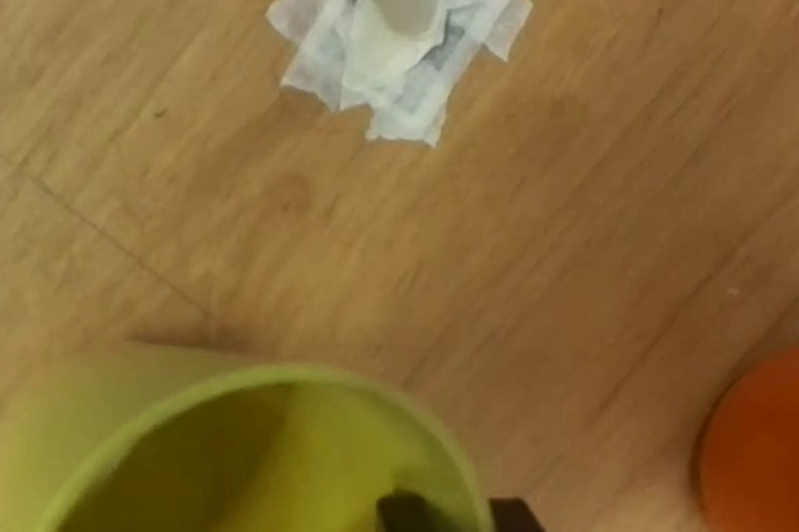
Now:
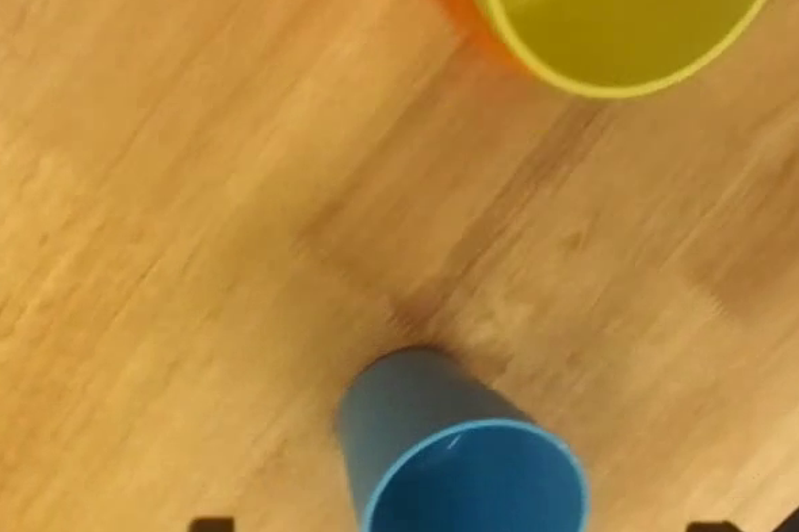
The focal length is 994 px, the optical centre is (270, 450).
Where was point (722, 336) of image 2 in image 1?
out of view
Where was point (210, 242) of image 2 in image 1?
out of view
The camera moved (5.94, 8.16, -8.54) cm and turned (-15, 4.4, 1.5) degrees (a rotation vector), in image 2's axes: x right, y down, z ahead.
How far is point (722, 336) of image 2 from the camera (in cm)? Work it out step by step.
Match in image 1: out of view, so can't triangulate
Estimated depth: about 40.4 cm
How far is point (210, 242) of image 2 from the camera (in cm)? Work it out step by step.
Match in image 1: out of view, so can't triangulate
Estimated depth: about 35.2 cm
